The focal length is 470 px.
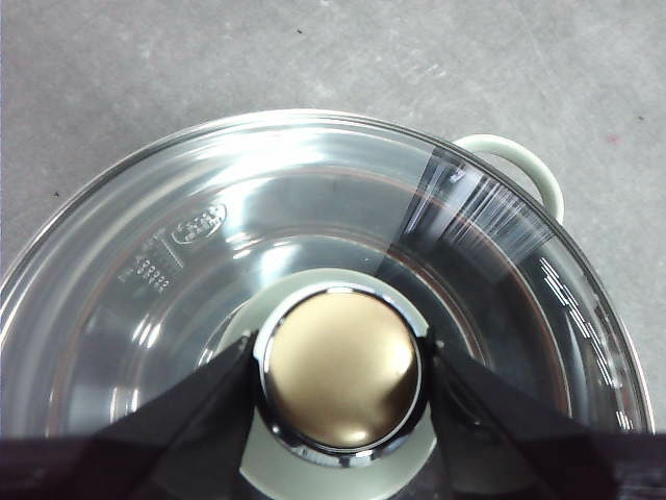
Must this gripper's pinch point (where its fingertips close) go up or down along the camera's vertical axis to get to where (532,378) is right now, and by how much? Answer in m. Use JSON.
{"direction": "down", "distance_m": 0.031}

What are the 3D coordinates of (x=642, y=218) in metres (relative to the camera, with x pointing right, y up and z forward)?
(0.240, 0.026, 0.378)

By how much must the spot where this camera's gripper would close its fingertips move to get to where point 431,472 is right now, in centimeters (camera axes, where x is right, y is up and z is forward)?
(2.9, -4.5, 2.0)

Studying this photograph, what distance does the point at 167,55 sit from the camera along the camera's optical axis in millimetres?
377

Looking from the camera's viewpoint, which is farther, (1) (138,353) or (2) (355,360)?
(1) (138,353)

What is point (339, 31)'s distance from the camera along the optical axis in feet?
1.316

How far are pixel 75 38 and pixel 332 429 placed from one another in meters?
0.396

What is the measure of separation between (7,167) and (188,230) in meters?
0.216

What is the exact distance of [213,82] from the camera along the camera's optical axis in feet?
1.226

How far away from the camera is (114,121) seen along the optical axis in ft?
1.163

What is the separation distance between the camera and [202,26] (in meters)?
0.388

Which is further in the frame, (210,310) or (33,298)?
(210,310)

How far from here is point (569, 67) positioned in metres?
0.415

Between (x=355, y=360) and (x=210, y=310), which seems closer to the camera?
(x=355, y=360)

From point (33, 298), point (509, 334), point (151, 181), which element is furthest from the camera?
point (509, 334)

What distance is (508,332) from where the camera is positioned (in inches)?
8.77

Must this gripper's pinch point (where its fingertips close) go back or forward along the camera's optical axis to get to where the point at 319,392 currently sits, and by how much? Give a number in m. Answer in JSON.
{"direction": "back", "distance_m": 0.025}

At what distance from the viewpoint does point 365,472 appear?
12.1 centimetres

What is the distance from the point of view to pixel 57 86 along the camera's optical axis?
0.358m

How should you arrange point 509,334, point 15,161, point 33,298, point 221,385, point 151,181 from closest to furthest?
point 221,385 → point 33,298 → point 151,181 → point 509,334 → point 15,161

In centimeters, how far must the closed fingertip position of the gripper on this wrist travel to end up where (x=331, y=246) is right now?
10.7

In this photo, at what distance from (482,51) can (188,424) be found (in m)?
0.413

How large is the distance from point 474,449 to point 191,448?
5.1 cm

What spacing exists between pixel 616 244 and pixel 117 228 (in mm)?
352

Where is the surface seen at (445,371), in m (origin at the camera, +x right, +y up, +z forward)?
(0.023, -0.027, 0.104)

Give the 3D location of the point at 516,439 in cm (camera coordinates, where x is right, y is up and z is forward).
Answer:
(2.8, -3.0, 7.6)

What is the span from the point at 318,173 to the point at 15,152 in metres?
0.257
